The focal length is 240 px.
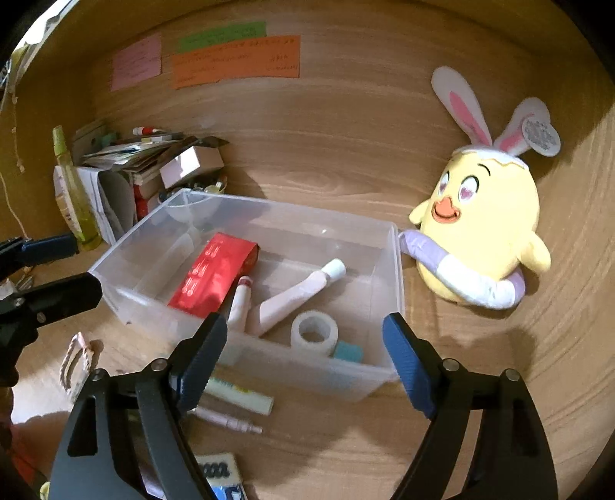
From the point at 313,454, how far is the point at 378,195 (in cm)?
32.2

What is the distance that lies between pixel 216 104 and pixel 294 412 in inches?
15.45

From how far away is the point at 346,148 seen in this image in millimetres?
296

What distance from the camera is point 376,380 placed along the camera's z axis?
0.381 ft

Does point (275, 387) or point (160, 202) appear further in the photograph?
point (160, 202)

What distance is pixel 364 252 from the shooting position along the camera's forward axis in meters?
0.255

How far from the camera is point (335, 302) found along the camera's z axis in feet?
0.800

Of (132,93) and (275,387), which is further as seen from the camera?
(132,93)

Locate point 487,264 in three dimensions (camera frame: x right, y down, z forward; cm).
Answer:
(16.8, 0.9, 16.8)

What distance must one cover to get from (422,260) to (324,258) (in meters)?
0.112

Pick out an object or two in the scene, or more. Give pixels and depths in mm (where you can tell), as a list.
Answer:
- clear plastic bin (396,269)
- tape roll (314,333): 200 mm
- white tube (296,294): 227 mm
- yellow bunny-eared plush (484,219): 166 mm
- teal block (348,352): 160 mm
- red packet (213,275): 234 mm

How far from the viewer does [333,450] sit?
130mm

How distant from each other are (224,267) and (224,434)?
164 mm

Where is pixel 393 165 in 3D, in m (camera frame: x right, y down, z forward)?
(0.124, -0.123, 0.293)

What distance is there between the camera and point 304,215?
0.804ft

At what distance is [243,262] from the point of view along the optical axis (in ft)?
0.805

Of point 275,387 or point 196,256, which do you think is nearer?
point 275,387

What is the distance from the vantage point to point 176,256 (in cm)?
26.7
